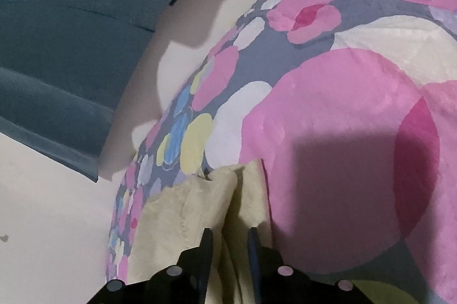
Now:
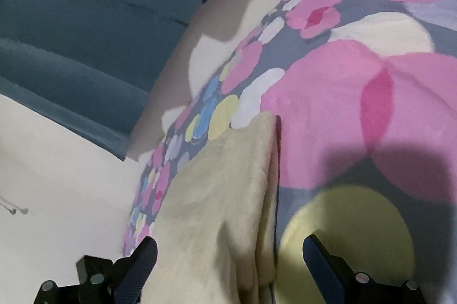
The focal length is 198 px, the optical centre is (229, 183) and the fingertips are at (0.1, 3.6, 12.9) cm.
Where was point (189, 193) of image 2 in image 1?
[155, 252]
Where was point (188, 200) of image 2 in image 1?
[155, 261]
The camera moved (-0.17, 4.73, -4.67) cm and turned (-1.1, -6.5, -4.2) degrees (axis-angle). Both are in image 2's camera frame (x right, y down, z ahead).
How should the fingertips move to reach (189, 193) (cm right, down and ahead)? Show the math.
In image 1: (155, 252)
Lens distortion: too large to triangulate
Depth by eye ~ 26.0 cm
Right of the camera ~ -5.4 cm
Down from the camera ~ 1.4 cm
From the fingertips = (right, down, depth) - fingertips = (-5.4, 1.4, 26.0) - (0.1, 3.6, 12.9) = (-5.5, -2.2, 13.1) cm
Between the fingers? no
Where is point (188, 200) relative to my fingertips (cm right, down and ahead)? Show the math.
In image 1: (155, 261)
Lens distortion: too large to triangulate
Depth by eye ~ 24.7 cm
Right of the camera = (x - centre x) * depth / focal length = (188 - 229) * 24.7 / 198 = -5.1 cm
Down from the camera = (y - centre y) * depth / focal length = (200 - 183) * 24.7 / 198 = 2.1 cm
From the fingertips = (right, down, depth) - fingertips = (-5.1, 2.1, 24.7) - (0.1, 3.6, 12.9) = (-5.2, -1.5, 11.8) cm
Between the fingers? no
